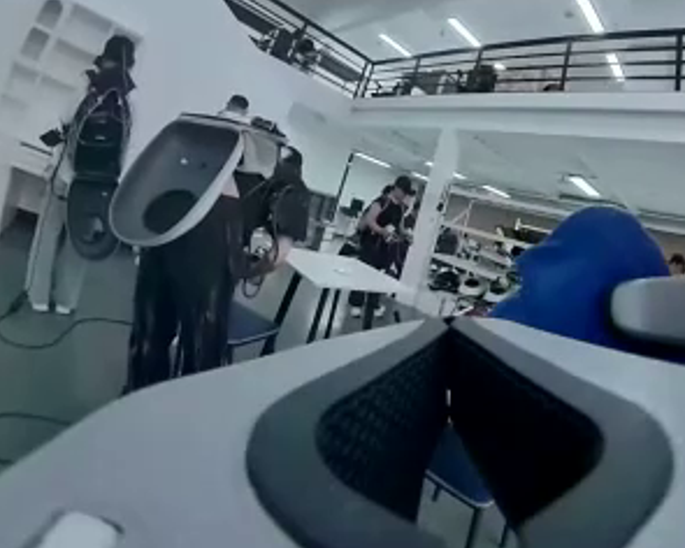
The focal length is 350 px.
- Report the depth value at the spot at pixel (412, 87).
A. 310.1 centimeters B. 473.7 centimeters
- B
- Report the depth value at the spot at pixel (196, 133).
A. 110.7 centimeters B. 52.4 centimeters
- A
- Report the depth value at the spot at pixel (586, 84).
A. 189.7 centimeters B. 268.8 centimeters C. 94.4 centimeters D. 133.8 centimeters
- B
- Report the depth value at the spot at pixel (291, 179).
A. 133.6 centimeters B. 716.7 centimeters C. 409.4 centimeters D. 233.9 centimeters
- A
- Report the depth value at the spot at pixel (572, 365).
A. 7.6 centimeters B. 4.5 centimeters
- A
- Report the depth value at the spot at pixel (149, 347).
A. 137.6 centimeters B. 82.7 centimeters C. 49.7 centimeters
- A
